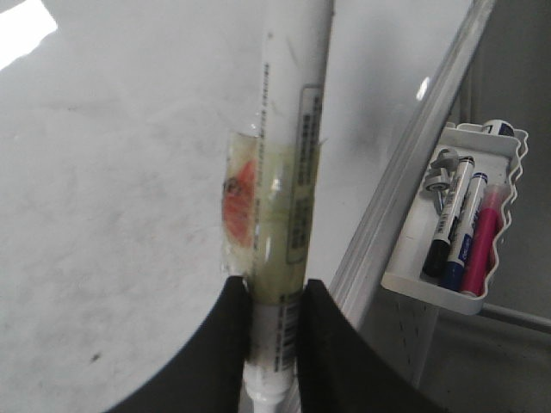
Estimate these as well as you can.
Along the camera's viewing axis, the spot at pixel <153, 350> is 0.149 m out.
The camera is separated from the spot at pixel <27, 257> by 0.140 m.
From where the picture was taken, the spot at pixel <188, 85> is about 0.194 m away.
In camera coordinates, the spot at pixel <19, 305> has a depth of 0.135 m.
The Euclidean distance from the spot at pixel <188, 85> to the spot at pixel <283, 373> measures 0.131 m.
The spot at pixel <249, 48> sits 0.220 m from the camera.
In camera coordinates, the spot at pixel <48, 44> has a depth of 0.168 m.
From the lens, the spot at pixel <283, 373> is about 0.117 m away.
